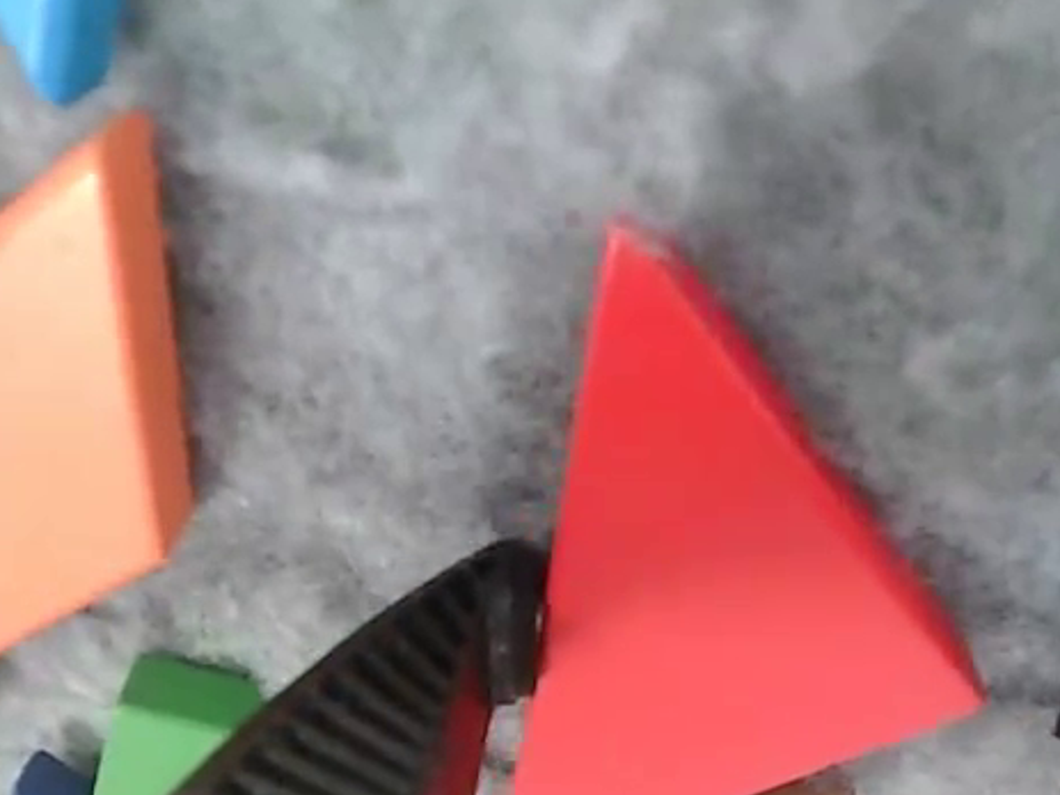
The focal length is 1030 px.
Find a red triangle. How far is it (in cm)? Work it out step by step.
Position in the image: (740, 635)
Edge pixels: (555, 549), (942, 612)
Size in pixels = sqrt((942 - 555)^2 + (612 - 549)^2) = 392 px
Actual size: about 4.3 cm
Distance from the camera = focal length * actual size / size in pixels = 1030 * 4.3 / 392 = 11.3 cm
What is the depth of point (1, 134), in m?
0.092
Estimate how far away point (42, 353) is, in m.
0.098
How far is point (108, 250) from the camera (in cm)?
9.2
